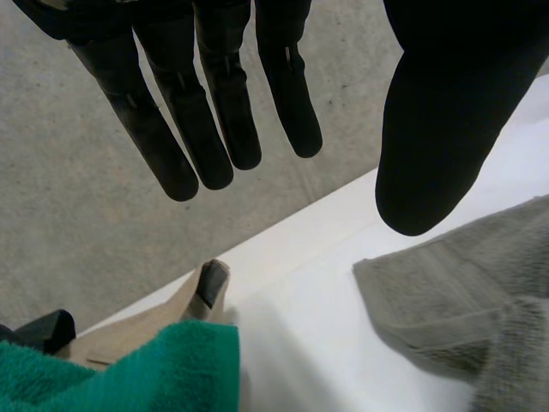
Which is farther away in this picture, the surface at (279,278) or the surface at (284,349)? surface at (279,278)
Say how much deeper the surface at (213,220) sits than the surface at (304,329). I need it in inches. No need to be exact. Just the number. 10
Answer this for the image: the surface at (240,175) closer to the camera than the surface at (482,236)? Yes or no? No.
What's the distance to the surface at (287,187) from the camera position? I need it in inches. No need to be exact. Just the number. 24
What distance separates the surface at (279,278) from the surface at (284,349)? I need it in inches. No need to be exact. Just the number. 5
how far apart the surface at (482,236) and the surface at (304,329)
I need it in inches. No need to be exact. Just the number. 8
